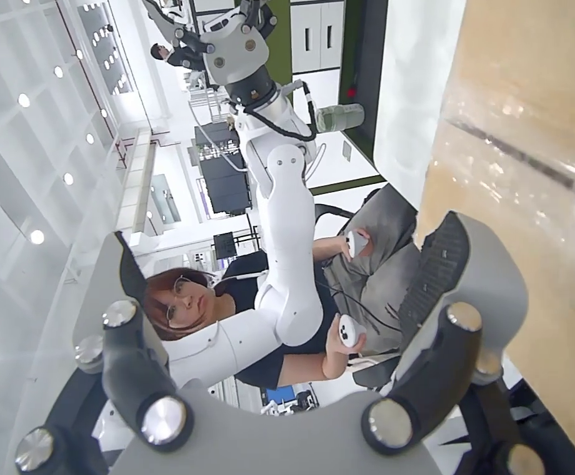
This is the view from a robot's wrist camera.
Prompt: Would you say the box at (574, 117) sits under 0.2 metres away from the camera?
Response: Yes.

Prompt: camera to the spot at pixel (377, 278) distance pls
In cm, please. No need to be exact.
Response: 82 centimetres.

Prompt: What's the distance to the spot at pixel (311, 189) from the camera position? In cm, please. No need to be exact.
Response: 77 centimetres.

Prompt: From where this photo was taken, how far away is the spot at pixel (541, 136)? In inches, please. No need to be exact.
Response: 5 inches.

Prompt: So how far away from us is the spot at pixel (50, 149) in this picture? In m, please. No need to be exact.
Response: 4.75 metres.

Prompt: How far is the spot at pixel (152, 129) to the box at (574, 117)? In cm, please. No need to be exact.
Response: 701 centimetres.

